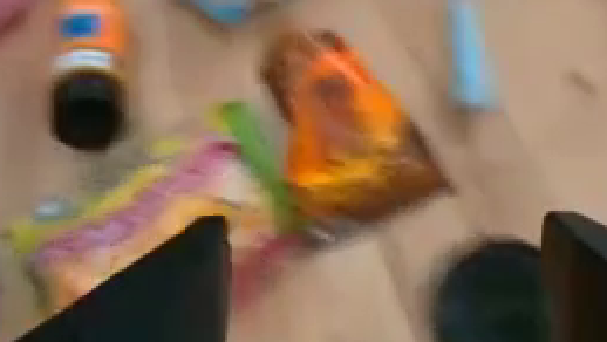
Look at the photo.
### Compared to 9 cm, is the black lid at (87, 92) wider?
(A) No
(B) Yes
A

